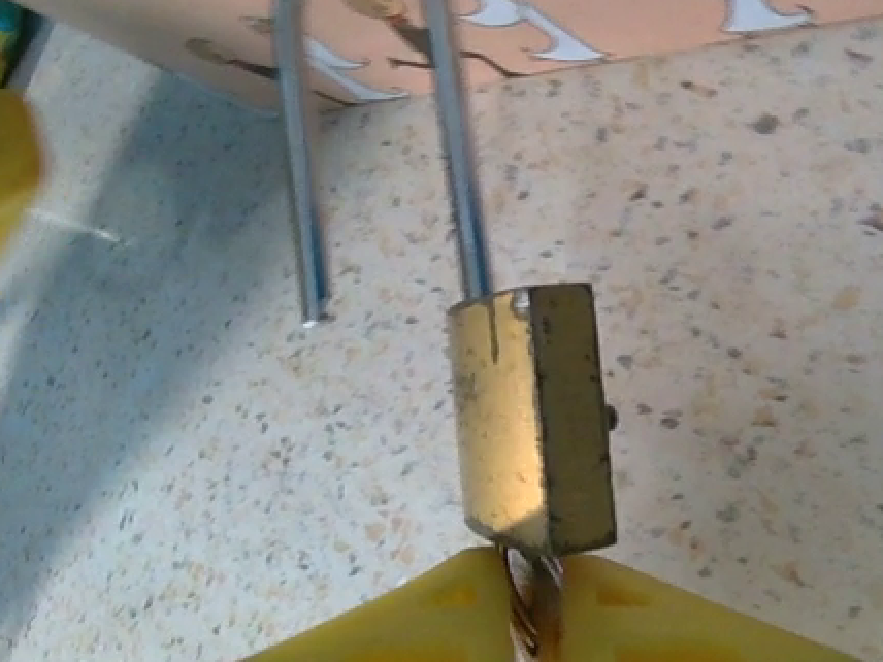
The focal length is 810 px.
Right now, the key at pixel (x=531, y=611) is 4 millimeters from the gripper tips.
